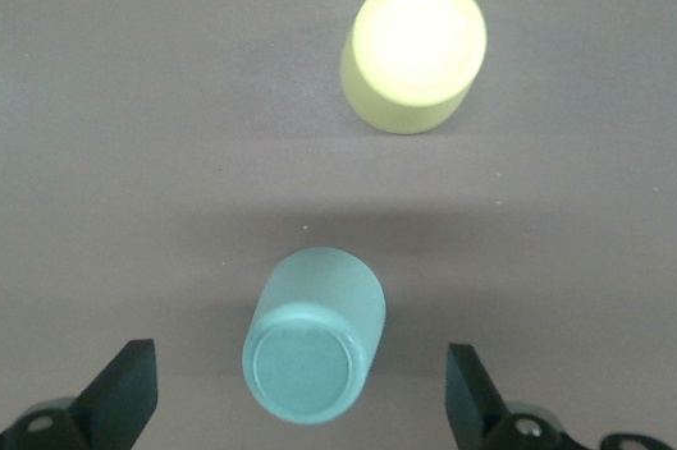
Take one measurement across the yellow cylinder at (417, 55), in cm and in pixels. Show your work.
Physical size ≈ 5.6 cm
Endpoints: (353, 23), (471, 82)
Size in pixels = √((471 - 353)² + (82 - 23)²) = 132 px
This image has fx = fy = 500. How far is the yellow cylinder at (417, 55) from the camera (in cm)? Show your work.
Distance from the camera = focal length · physical size / size in pixels = 500 · 5.6 / 132 = 21.2 cm
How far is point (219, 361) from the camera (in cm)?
30.8
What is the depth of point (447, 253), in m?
0.294
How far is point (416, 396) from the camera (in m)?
0.300
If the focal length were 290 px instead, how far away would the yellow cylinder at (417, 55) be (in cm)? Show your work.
Distance from the camera = focal length · physical size / size in pixels = 290 · 5.6 / 132 = 12.3 cm
